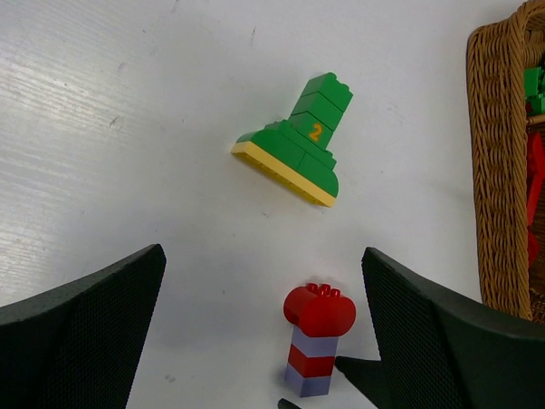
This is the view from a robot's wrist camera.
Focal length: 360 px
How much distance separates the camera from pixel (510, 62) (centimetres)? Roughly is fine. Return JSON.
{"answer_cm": 37}
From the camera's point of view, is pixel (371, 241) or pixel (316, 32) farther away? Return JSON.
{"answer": "pixel (371, 241)"}
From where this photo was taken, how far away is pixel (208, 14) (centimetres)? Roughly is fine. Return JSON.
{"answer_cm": 28}
